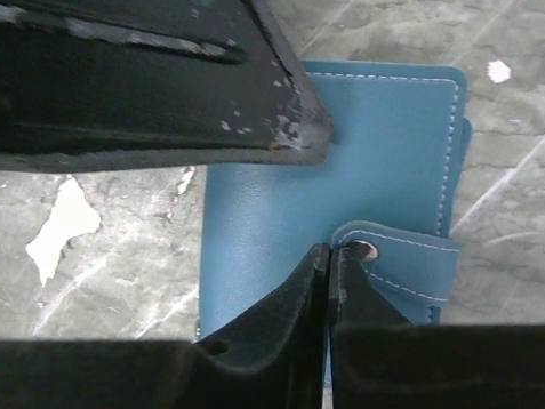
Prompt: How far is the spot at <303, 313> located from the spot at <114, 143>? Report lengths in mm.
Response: 49 millimeters

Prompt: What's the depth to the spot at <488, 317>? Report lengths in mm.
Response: 171 millimeters

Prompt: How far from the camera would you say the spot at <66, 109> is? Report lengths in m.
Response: 0.095 meters

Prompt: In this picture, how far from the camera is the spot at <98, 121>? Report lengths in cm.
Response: 9.9 centimeters

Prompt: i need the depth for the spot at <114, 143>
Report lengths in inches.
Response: 3.9 inches

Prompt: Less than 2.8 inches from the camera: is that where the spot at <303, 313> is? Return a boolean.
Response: False

